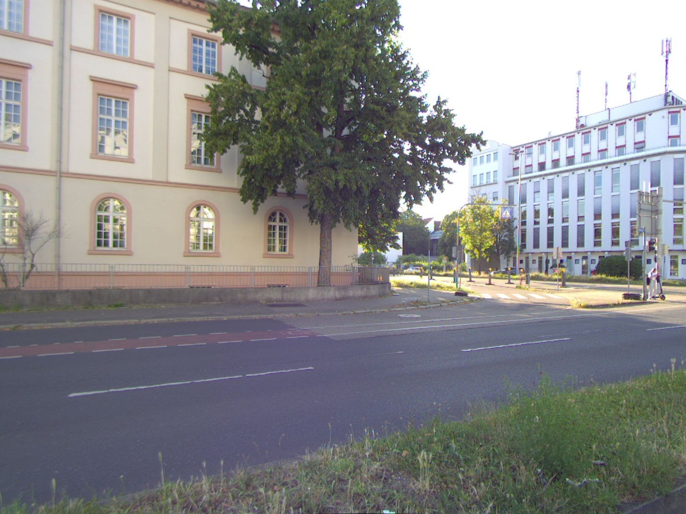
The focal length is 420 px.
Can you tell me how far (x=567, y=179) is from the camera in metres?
61.1

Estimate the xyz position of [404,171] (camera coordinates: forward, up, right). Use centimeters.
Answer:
(1677, 331, 250)

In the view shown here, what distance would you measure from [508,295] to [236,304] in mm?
15289

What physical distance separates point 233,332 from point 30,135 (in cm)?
1352

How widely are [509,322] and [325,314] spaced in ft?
18.8

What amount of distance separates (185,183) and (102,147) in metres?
3.43

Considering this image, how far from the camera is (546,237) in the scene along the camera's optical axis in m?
63.7

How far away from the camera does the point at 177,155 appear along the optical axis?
19408mm

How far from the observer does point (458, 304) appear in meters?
17.6

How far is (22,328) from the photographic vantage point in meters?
10.3

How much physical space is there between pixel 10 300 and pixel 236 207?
922cm

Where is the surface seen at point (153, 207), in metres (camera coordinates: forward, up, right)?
(18.88, 2.06, -8.13)

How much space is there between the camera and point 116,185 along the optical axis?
18.3m

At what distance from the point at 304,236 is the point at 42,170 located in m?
10.9

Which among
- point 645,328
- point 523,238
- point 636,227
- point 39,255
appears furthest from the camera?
point 523,238

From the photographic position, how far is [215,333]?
941 cm

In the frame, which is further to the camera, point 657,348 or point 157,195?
point 157,195

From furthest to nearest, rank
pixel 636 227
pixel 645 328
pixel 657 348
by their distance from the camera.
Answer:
pixel 636 227 > pixel 645 328 > pixel 657 348

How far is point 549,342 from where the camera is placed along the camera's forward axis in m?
7.87

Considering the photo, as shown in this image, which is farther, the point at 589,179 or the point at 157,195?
the point at 589,179

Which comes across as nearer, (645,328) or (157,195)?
(645,328)

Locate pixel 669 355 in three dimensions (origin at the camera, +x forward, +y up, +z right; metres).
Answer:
(6.66, -1.58, 5.45)

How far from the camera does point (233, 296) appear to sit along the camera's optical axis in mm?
16155
